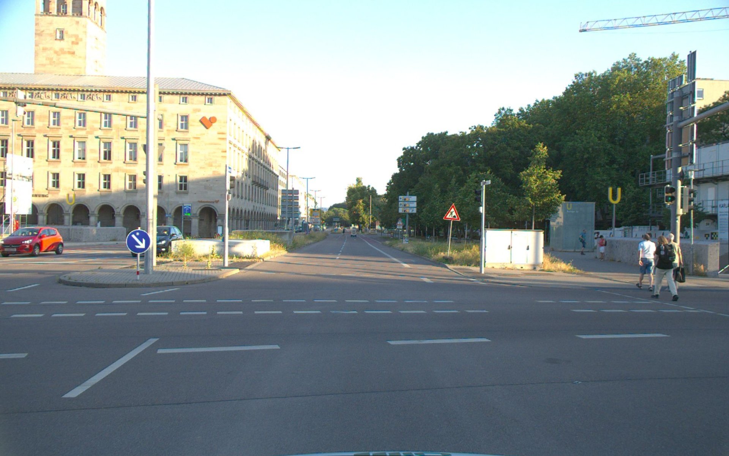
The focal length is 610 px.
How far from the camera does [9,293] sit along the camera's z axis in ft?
49.3

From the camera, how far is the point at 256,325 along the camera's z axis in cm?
1026

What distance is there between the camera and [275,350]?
820 centimetres

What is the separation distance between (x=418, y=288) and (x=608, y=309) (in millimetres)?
6118

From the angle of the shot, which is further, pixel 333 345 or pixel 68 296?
pixel 68 296

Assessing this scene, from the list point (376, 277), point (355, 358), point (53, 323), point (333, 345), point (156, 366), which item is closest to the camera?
point (156, 366)

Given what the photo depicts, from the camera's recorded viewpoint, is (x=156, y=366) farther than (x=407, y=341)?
No

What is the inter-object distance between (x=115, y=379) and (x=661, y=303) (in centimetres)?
1356

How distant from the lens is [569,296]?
669 inches

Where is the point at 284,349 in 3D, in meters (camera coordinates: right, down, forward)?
(-1.14, 1.59, 8.19)

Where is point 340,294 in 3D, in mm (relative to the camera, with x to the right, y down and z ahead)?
(-784, 1730, 15801)

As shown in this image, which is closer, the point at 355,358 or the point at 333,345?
the point at 355,358

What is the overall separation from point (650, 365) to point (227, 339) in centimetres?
573

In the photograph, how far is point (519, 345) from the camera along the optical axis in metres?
8.75

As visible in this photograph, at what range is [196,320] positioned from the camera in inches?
421

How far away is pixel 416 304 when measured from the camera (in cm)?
1377

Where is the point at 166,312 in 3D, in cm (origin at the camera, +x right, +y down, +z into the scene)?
(-390, 160, 1173)

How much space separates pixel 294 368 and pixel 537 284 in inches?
611

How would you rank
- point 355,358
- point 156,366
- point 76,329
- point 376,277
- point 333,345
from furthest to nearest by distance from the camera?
point 376,277 > point 76,329 > point 333,345 > point 355,358 > point 156,366

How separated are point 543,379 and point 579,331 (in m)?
3.93

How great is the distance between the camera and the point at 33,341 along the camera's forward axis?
28.4ft

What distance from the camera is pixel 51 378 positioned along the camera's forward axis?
6493 mm

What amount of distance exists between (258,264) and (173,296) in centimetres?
1090
